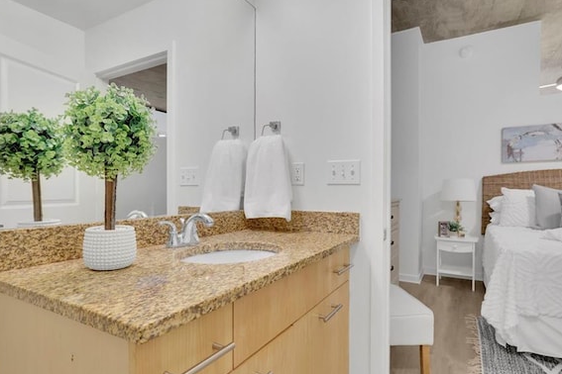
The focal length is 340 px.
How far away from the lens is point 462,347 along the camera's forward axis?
228cm

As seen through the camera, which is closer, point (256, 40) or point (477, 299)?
point (256, 40)

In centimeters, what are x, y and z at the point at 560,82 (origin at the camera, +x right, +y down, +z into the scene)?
(329, -123, 405)

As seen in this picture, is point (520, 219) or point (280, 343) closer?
point (280, 343)

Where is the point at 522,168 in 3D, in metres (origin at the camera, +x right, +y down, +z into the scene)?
(2.62, -0.20, 3.71)

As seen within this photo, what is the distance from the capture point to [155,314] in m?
0.56

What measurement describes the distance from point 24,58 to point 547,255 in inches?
109

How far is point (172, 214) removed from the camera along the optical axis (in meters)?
1.38

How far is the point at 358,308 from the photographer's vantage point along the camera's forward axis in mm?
1523

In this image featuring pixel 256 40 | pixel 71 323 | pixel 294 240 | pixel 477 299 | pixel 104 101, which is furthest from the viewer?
pixel 477 299

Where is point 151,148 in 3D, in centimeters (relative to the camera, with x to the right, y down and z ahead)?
(-39, -11, 101)

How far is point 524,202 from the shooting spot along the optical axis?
3440mm

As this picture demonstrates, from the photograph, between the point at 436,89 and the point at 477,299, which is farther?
the point at 436,89

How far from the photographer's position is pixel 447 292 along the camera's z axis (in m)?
3.46

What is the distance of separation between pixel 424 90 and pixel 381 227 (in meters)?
3.27

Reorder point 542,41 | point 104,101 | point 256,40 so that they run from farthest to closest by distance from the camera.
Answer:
point 542,41, point 256,40, point 104,101

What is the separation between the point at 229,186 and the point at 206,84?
513mm

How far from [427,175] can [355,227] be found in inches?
118

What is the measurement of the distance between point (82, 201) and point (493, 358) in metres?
2.47

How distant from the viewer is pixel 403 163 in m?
3.93

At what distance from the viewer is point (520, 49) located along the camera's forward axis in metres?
3.72

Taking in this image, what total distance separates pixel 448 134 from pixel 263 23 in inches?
120

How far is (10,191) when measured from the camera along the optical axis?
34.9 inches
